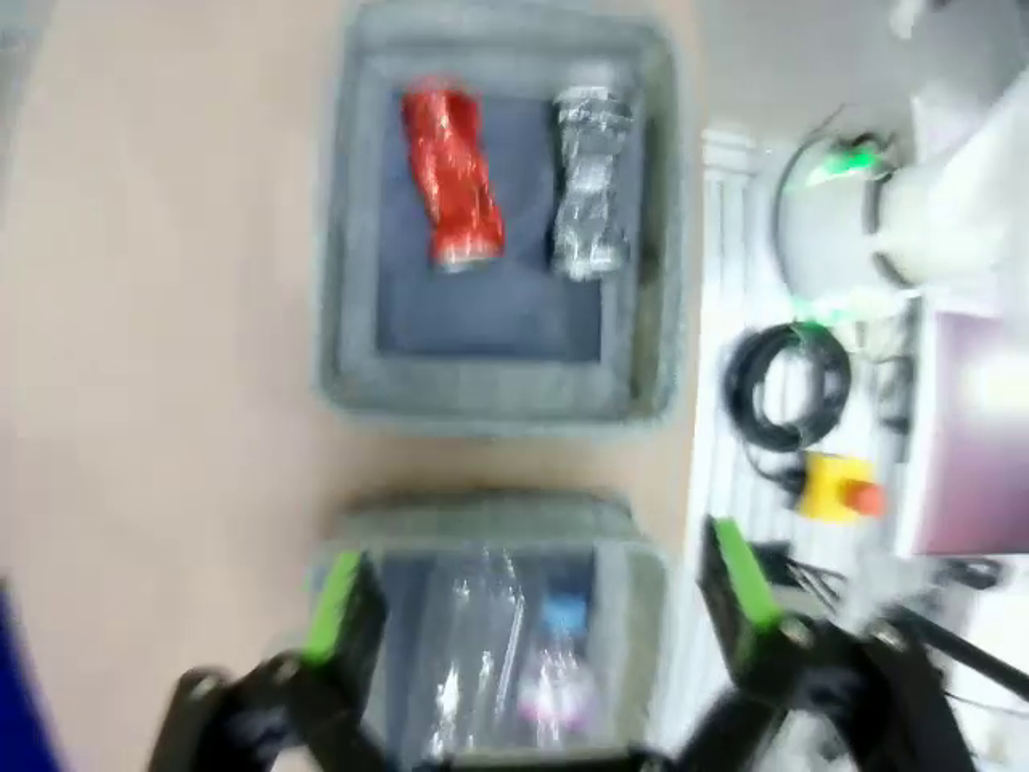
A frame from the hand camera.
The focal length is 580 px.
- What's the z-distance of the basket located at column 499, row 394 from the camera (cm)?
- 40 cm
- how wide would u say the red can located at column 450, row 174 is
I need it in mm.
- 48 mm
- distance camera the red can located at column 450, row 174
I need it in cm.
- 35 cm
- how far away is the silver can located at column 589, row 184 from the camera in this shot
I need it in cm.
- 36 cm
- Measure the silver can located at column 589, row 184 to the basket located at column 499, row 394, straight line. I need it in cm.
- 15 cm
